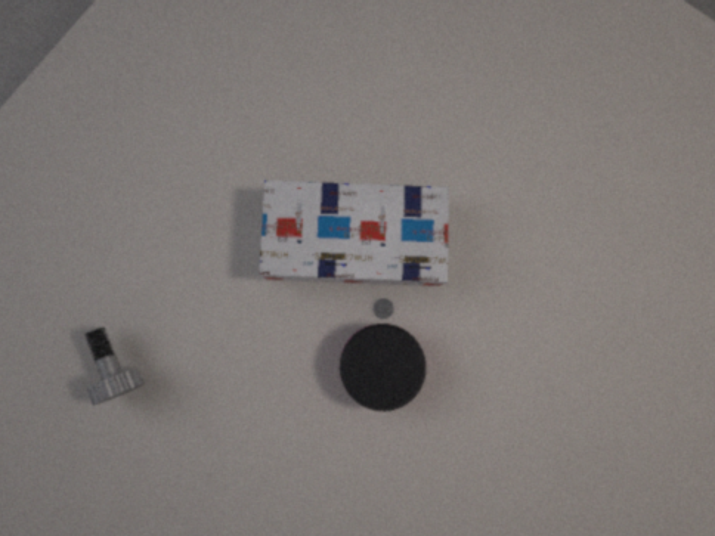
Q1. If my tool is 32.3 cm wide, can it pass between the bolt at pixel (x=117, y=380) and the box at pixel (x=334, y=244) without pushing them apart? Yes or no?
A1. no

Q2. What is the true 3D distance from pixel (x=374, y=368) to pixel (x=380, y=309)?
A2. around 6.8 cm

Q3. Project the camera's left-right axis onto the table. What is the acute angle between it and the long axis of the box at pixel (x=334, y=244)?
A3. around 2°

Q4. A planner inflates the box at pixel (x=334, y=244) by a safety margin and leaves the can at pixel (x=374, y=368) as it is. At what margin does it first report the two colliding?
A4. around 4.2 cm

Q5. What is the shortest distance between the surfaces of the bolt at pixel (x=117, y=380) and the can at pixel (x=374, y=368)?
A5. around 19.5 cm

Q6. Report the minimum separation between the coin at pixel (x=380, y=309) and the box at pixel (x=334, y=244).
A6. around 1.5 cm

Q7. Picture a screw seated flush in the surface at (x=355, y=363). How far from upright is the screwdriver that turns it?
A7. around 0°

